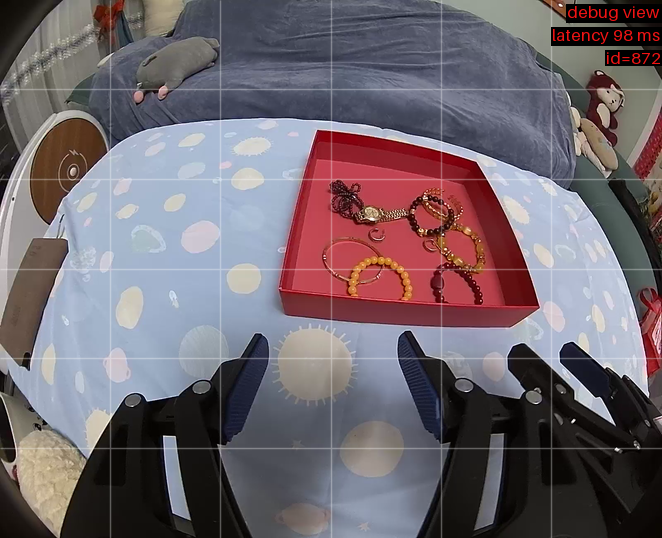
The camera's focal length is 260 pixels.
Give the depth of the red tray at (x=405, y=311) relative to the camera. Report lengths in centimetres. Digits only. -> 19.4
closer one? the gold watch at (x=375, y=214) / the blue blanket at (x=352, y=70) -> gold watch
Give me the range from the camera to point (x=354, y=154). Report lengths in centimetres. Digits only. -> 33.5
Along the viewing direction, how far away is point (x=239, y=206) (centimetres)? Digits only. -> 28.6
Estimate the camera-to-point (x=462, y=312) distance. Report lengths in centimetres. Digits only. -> 19.3
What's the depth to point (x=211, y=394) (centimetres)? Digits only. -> 6.7
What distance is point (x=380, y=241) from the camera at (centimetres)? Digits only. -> 27.2
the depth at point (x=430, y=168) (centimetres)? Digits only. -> 33.8
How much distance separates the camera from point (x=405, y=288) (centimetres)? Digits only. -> 23.8
